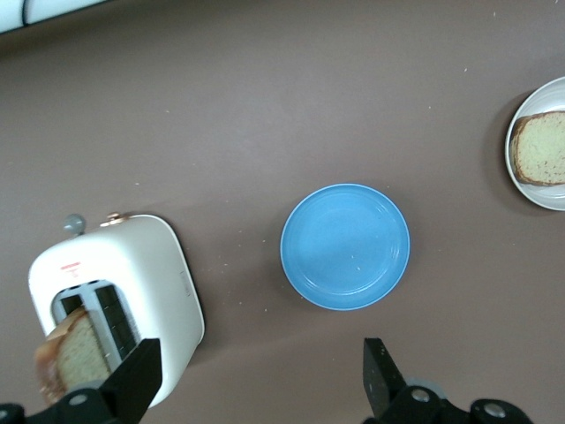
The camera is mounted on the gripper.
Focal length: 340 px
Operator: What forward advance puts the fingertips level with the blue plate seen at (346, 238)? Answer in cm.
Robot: 37.4
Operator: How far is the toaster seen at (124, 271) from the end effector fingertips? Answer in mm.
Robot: 279
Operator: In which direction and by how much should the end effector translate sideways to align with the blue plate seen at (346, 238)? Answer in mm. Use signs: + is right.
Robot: 105
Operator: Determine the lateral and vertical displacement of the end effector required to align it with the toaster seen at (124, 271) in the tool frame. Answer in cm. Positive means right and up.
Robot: -17.2, -2.0
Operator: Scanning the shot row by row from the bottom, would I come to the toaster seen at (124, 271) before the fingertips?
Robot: no
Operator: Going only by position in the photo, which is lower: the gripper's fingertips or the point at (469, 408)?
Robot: the point at (469, 408)
